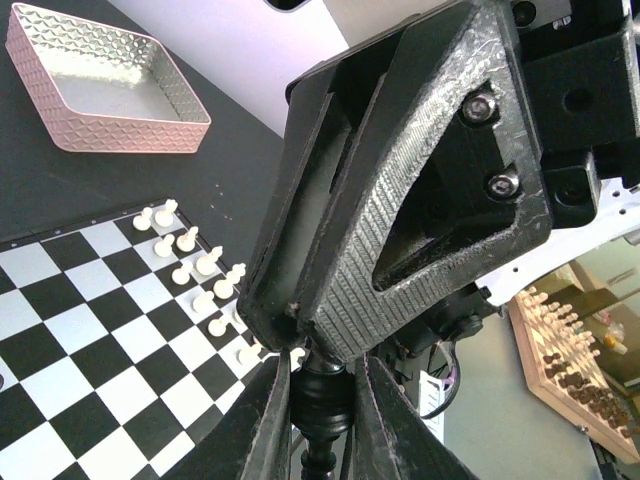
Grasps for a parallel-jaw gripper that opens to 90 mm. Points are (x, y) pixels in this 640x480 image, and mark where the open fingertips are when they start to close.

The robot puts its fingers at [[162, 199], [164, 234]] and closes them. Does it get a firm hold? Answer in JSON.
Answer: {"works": true}

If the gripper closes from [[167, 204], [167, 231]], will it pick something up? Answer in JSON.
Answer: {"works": true}

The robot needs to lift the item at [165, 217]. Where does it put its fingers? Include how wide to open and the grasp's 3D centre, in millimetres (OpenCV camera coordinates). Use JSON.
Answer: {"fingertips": [[160, 205], [166, 229]], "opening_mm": 30, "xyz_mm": [-160, -26, 396]}

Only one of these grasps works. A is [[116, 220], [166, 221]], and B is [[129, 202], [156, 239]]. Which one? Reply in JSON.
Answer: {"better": "B", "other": "blocked"}

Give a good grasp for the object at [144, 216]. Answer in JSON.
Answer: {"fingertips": [[138, 209], [147, 233]]}

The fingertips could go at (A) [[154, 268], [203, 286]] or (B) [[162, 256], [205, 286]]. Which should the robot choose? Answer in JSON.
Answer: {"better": "A", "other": "blocked"}

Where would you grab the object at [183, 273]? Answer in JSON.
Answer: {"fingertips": [[166, 267], [195, 278]]}

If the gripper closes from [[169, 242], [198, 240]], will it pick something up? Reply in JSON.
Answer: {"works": true}

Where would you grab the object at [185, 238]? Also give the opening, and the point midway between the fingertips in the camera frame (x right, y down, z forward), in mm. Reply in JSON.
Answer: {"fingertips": [[182, 232], [187, 252]], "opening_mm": 24, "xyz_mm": [-137, 0, 394]}

